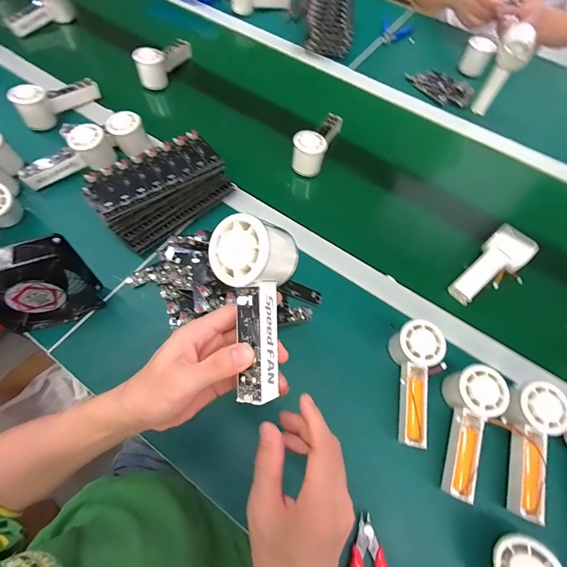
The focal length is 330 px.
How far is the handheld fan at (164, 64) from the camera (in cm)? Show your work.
Edge pixels: (131, 56), (192, 56)
Real span ≈ 13.3 cm
Span in pixels = 192 - 131 = 61 px
Depth = focal length · real span / span in pixels = 330 · 13.3 / 61 = 72.0 cm
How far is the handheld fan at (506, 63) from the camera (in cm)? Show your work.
Edge pixels: (522, 21), (481, 116)
Real span ≈ 20.8 cm
Span in pixels = √((522 - 481)² + (116 - 21)²) = 103 px
Depth = focal length · real span / span in pixels = 330 · 20.8 / 103 = 66.6 cm
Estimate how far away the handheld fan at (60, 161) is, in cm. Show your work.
Edge pixels: (29, 187), (103, 129)
Real span ≈ 16.2 cm
Span in pixels = √((103 - 29)² + (187 - 129)²) = 94 px
Depth = focal length · real span / span in pixels = 330 · 16.2 / 94 = 56.9 cm
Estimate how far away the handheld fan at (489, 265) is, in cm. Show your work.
Edge pixels: (523, 233), (464, 305)
Real span ≈ 14.5 cm
Span in pixels = √((523 - 464)² + (305 - 233)²) = 93 px
Depth = focal length · real span / span in pixels = 330 · 14.5 / 93 = 51.5 cm
